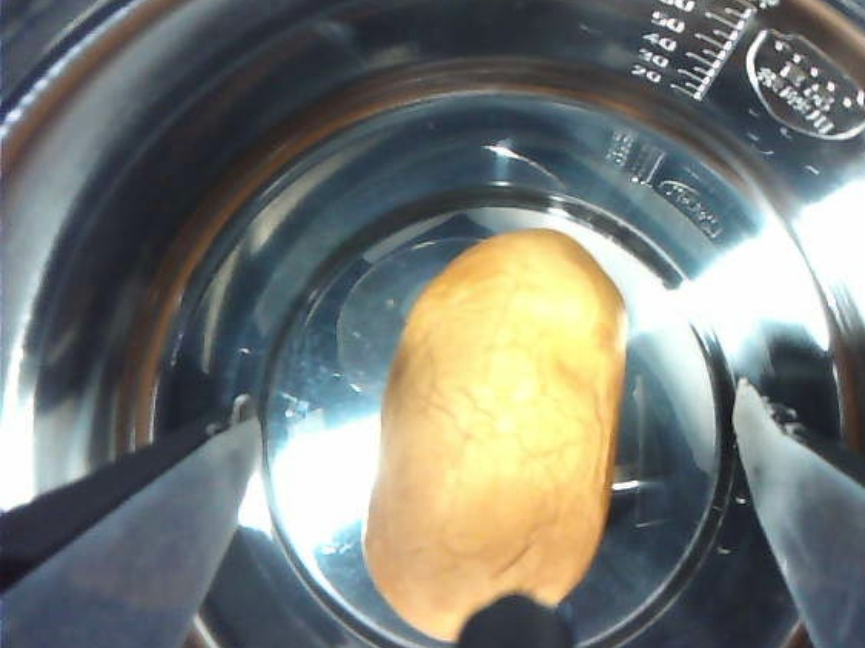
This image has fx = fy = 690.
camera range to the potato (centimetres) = 12.7
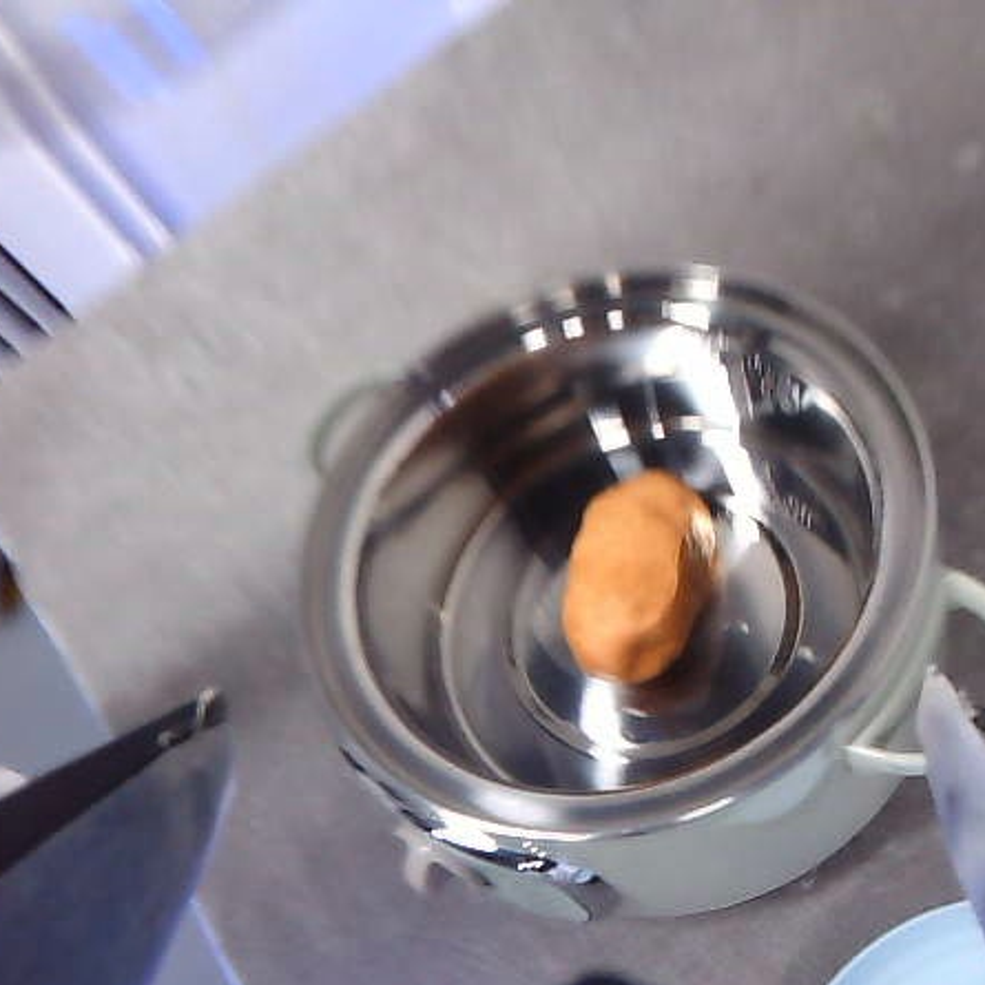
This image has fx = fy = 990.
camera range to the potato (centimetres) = 38.4
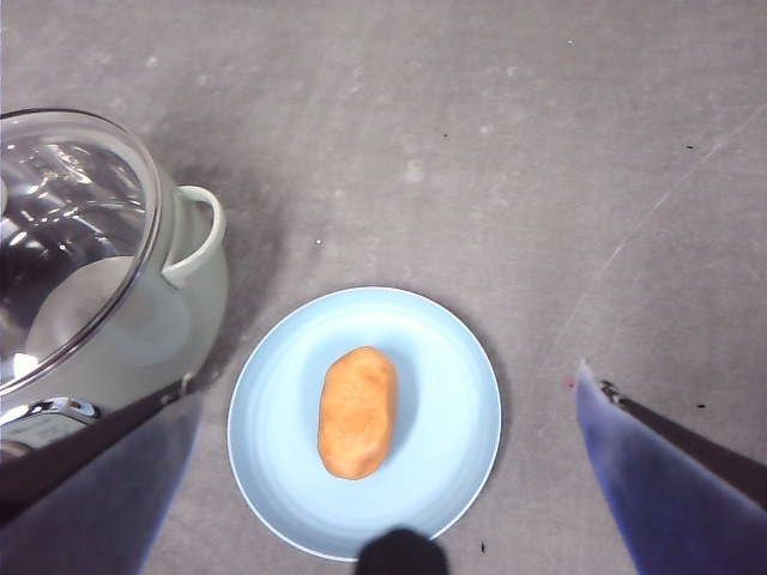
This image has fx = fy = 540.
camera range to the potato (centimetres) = 35.9
